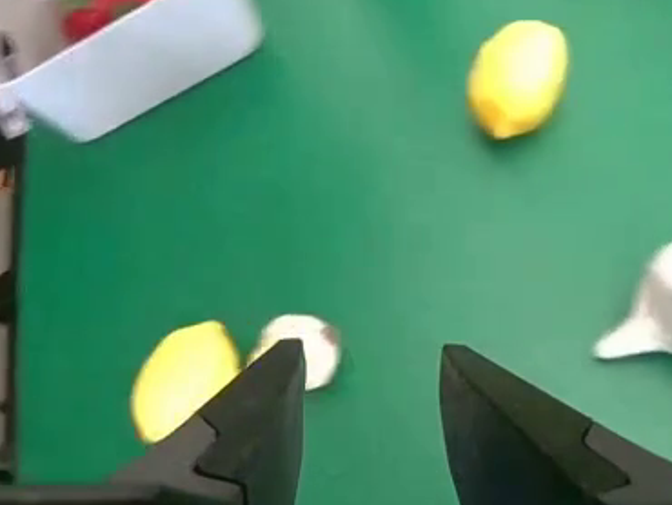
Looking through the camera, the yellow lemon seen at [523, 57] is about 32.0cm away.
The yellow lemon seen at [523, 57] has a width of 5.0cm.
